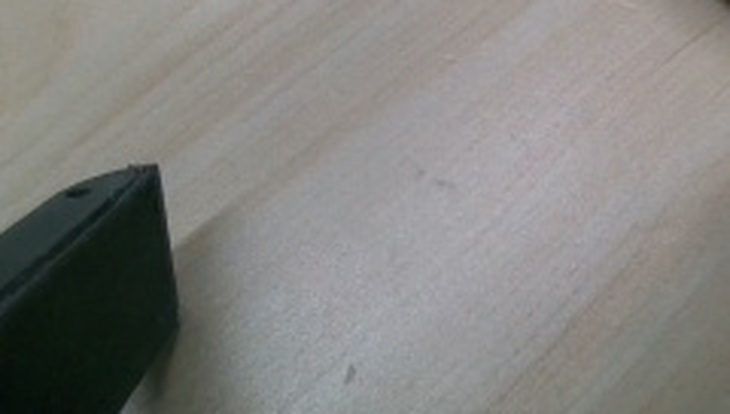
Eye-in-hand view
camera-to-pixel [454, 284] distance (centimeters): 10.0
estimated depth of pixel [603, 308] (centimeters): 9.7
depth to pixel [691, 223] (centimeters): 10.0
pixel [333, 4] z-depth (centimeters): 12.1
camera-to-pixel [454, 251] distance (centimeters): 10.2
